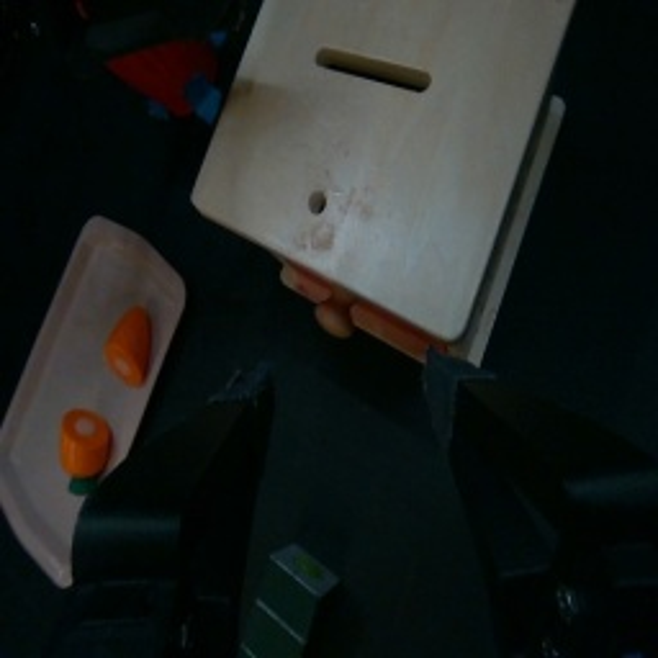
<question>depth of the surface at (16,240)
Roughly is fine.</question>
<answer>The depth is 47 centimetres.</answer>
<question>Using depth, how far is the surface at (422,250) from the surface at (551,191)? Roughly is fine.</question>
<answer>It's about 13 centimetres.</answer>
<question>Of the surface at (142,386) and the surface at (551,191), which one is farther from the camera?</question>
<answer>The surface at (142,386) lies farther out.</answer>
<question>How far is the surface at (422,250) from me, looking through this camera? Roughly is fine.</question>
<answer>It's roughly 17 centimetres from the lens.</answer>
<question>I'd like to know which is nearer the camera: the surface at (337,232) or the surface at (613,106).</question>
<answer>The surface at (337,232) sits closer.</answer>
